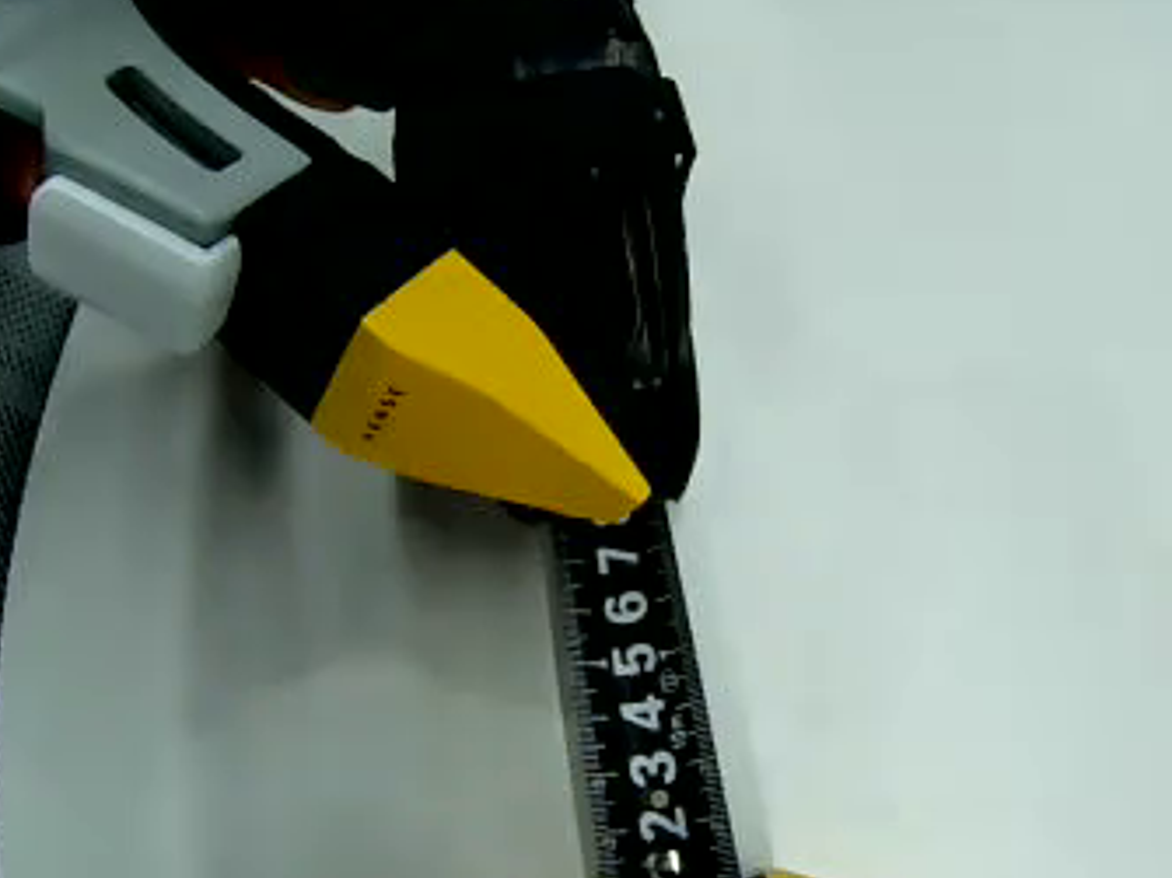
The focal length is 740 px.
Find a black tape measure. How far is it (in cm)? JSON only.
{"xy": [641, 725], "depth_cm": 11.8}
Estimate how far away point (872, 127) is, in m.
0.206
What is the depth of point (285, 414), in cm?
17.3
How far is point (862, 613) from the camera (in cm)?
14.6
